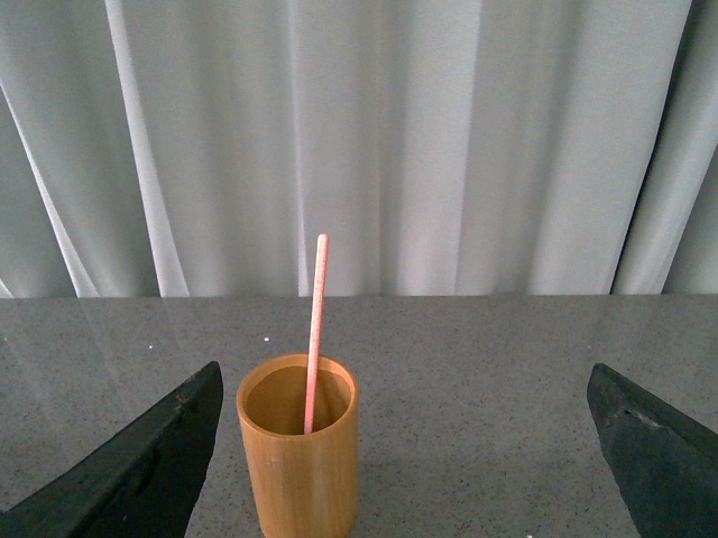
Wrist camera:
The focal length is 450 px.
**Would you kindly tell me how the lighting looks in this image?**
Soft and fairly even.

**Is pixel (440, 63) nearer to the camera than pixel (367, 235), or the other way round?**
pixel (440, 63)

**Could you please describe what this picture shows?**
A pinkish stick stands in an orange-brown cup on a dark grey speckled surface, with a pale grey curtain behind and dark gripper fingers at the lower left and right.

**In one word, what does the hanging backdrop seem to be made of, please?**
Fabric.

**What's the distance to the holder at (297, 483) from the camera position?**
291mm

**the chopstick at (316, 325) further than 200mm from cam
Write 1 for yes and 0 for no.**
1

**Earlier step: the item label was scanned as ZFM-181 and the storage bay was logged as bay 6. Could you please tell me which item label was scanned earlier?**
The item label scanned earlier was ZFM-181.

